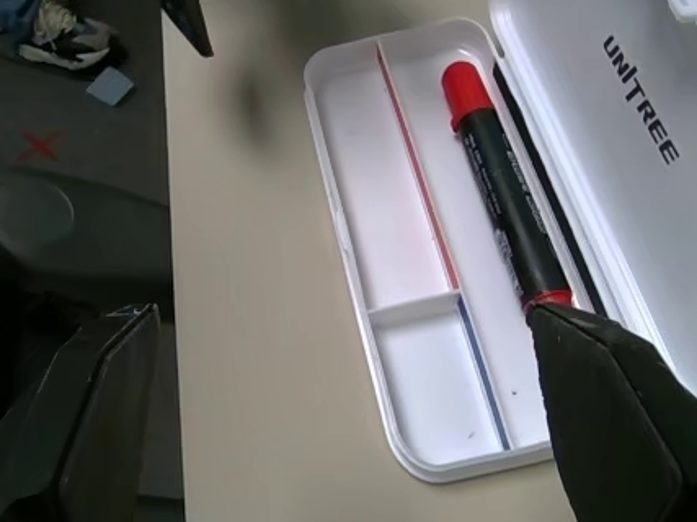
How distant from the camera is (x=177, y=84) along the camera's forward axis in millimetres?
319

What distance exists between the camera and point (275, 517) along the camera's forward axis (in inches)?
8.70

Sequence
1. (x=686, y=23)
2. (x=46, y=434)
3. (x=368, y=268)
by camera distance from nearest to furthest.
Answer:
(x=46, y=434) → (x=686, y=23) → (x=368, y=268)

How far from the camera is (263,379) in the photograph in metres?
0.24

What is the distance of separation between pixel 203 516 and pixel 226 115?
0.600 feet

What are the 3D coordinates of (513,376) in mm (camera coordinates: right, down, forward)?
(60, 42, 239)

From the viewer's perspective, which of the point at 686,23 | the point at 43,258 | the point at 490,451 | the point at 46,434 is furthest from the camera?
the point at 43,258

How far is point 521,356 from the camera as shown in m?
0.24

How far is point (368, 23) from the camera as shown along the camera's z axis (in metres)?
0.33

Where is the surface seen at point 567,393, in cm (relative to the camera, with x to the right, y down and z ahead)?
(3.5, 2.2, 10.7)

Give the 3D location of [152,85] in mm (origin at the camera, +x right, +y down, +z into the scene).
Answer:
(-403, -360, 1308)

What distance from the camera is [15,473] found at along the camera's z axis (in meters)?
0.07

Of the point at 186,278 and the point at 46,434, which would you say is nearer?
the point at 46,434

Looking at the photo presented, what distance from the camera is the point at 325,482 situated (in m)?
0.23

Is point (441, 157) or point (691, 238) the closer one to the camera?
point (691, 238)

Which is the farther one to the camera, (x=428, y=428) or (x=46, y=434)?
(x=428, y=428)

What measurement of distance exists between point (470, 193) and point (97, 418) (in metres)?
0.21

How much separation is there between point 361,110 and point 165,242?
0.854ft

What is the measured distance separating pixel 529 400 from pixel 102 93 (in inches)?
50.14

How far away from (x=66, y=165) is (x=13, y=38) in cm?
35.0

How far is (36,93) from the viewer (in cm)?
132.3

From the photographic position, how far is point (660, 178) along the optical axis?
8.55 inches

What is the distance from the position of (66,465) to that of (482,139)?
9.08 inches
